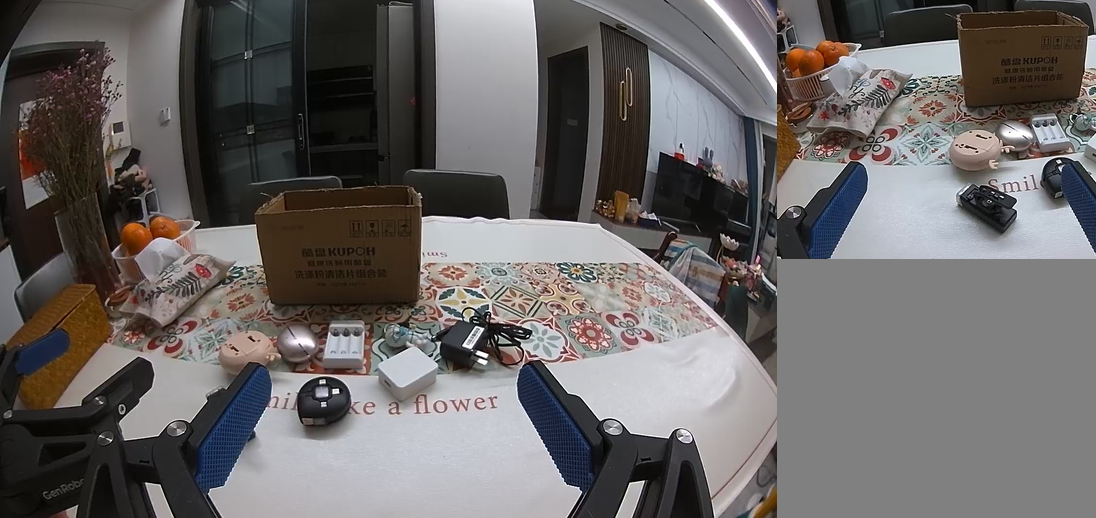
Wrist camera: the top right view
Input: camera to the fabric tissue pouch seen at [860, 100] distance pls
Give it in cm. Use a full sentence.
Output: The depth of the fabric tissue pouch seen at [860, 100] is 40.1 centimetres.
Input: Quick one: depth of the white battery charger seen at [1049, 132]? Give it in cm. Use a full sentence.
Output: The scene depth at the white battery charger seen at [1049, 132] is 33.6 centimetres.
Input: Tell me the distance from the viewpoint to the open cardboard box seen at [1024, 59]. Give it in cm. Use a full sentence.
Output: The open cardboard box seen at [1024, 59] lies at roughly 35.2 centimetres from the camera.
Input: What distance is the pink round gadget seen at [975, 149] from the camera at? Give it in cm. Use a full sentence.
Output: The photo places the pink round gadget seen at [975, 149] at a depth of 30.0 centimetres.
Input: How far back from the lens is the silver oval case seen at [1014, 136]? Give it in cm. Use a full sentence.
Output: The distance between the lens and the silver oval case seen at [1014, 136] is 31.7 centimetres.
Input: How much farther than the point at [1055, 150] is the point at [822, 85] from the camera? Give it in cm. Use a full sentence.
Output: The point at [822, 85] is more remote from the camera than the point at [1055, 150] by 17.2 centimetres.
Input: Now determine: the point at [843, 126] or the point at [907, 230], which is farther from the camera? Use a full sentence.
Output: Measured from the camera, the farther of the point at [843, 126] and the point at [907, 230] is the point at [843, 126].
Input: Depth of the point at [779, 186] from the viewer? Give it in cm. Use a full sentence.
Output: The point at [779, 186] sits 33.2 centimetres from the camera.
